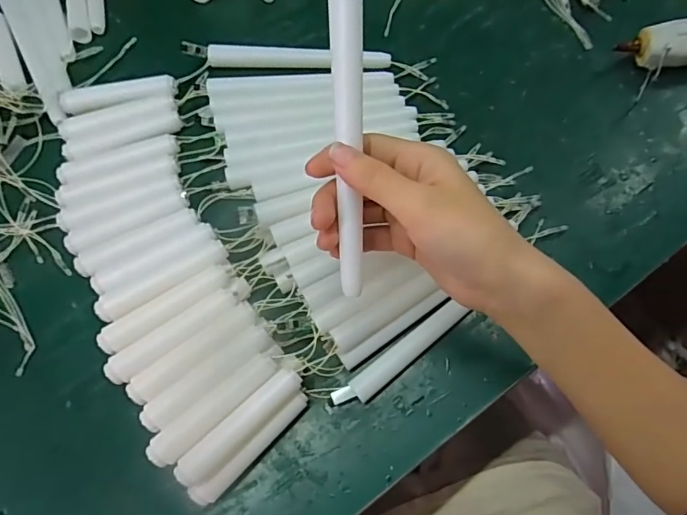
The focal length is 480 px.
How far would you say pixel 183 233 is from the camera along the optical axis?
14.51 inches

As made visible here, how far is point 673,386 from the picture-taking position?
243 mm

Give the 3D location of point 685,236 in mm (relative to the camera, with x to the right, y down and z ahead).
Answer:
(242, -15, 321)

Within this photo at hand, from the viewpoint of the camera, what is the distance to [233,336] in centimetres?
32.0

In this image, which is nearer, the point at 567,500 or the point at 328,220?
the point at 328,220

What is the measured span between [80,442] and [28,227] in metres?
0.175

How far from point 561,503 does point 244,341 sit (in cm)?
35.3

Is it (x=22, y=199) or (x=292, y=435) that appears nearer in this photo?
(x=292, y=435)

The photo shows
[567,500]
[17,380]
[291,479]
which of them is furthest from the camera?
[567,500]

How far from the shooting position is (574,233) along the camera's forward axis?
0.342 metres

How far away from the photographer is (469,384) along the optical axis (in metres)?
0.312

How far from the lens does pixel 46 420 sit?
34.8cm

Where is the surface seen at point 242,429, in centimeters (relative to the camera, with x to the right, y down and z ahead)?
(-6.1, 10.6, 29.8)

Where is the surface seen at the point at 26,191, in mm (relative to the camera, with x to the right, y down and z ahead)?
(-249, -51, 421)

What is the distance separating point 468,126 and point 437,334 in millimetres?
173

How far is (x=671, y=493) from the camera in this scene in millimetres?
247

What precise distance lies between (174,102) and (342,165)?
238 mm

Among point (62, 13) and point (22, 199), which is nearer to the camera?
point (22, 199)

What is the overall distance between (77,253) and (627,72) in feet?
1.475

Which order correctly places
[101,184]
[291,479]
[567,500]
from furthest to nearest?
1. [567,500]
2. [101,184]
3. [291,479]

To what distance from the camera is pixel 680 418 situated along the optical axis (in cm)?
24.3

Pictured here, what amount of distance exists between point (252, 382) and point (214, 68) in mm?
277

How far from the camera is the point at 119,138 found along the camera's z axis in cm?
41.3
